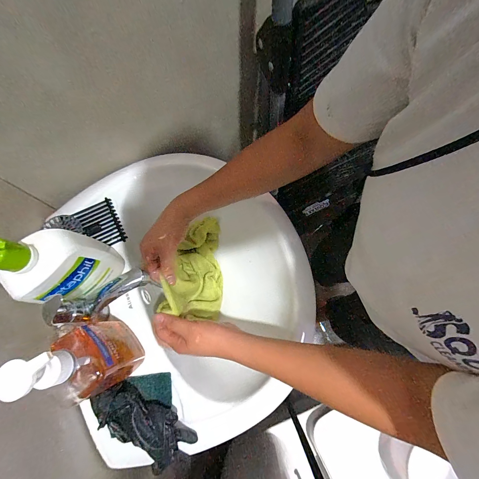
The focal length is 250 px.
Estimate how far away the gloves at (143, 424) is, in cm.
34.2
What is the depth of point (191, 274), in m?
0.414
